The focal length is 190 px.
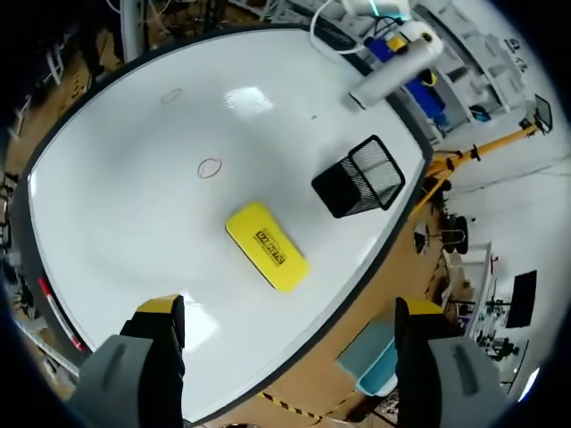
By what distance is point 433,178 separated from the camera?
147.8 centimetres

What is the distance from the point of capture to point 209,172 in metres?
0.224

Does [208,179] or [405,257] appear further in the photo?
[405,257]

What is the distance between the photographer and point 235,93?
0.256 m

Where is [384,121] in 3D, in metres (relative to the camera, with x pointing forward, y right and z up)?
(0.396, 0.243, 0.250)

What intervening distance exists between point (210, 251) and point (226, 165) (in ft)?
0.371

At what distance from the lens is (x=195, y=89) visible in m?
0.230

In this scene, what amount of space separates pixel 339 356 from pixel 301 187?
1387mm

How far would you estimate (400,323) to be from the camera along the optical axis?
0.234 feet

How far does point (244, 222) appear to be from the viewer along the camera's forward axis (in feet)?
0.674

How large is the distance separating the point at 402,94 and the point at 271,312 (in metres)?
2.199

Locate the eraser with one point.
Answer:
(268, 247)

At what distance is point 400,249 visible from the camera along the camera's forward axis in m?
1.455

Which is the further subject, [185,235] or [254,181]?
[254,181]

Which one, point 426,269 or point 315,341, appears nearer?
point 315,341

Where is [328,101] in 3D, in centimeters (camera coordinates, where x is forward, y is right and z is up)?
(33.0, 8.0, 24.3)

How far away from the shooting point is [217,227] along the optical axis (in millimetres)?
218

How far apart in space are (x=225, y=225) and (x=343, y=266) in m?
0.183
